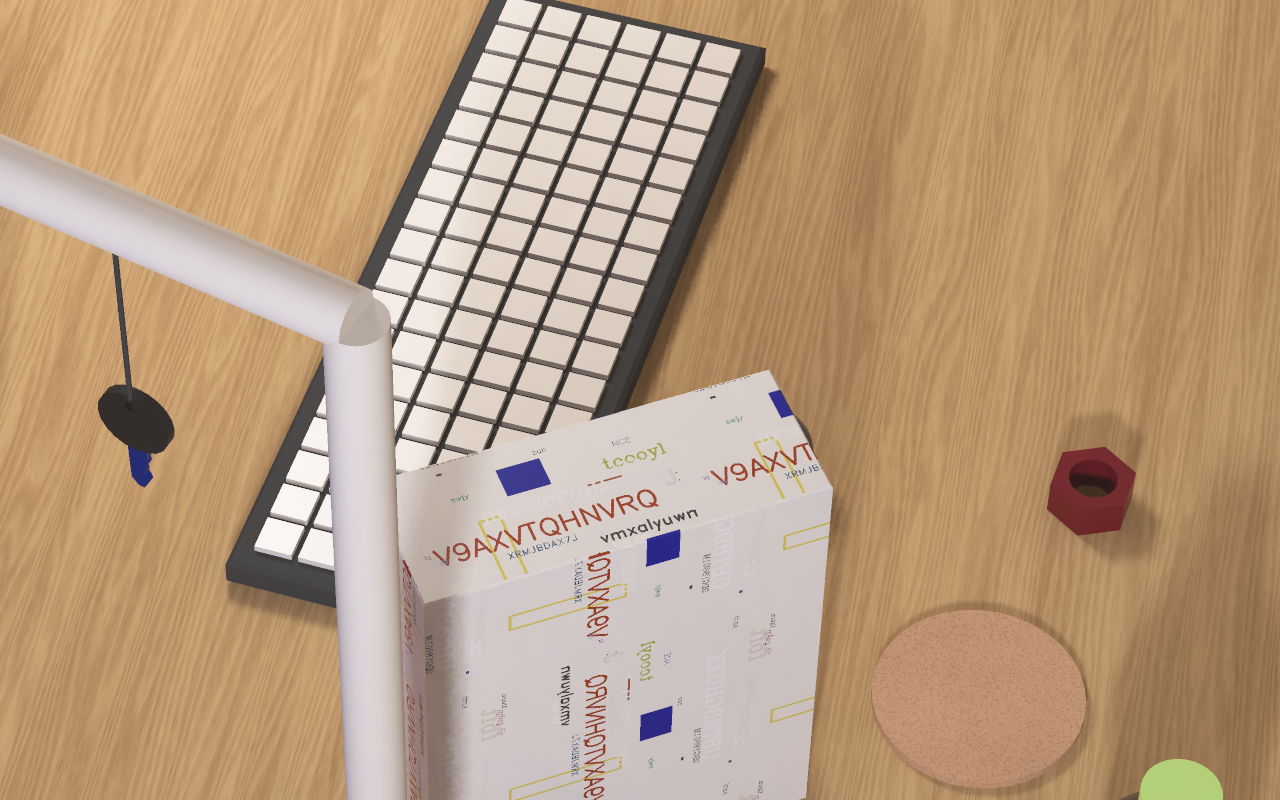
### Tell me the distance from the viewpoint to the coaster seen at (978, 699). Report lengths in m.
1.74 m

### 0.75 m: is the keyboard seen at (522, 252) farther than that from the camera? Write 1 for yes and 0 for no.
1

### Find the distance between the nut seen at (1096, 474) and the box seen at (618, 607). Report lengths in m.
0.32 m

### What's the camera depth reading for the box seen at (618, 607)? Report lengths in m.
1.57 m

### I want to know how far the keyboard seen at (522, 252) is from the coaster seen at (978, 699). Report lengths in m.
0.30 m

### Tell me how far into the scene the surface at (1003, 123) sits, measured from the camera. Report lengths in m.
1.96 m

